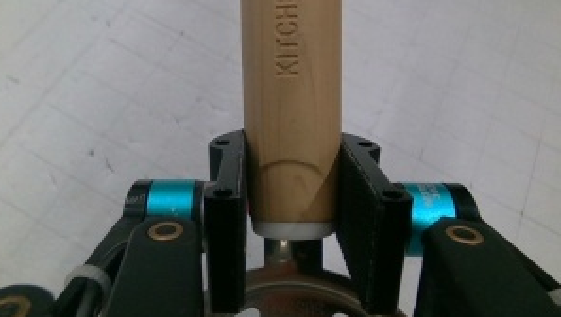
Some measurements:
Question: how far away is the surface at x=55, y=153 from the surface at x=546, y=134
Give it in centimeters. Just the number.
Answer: 21.7

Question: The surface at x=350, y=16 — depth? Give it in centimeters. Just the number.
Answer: 20.4

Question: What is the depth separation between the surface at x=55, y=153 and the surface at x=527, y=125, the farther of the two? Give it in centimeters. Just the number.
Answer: 4.8

